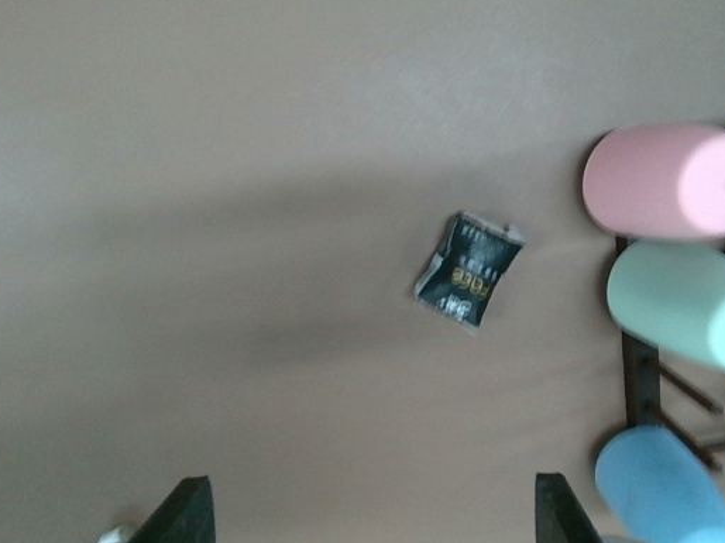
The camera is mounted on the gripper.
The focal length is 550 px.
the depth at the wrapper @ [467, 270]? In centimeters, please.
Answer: Looks like 39.7 centimeters.
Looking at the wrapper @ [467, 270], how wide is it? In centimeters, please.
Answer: Best guess: 5.1 centimeters.
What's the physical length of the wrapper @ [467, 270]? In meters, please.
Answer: Looks like 0.073 meters.
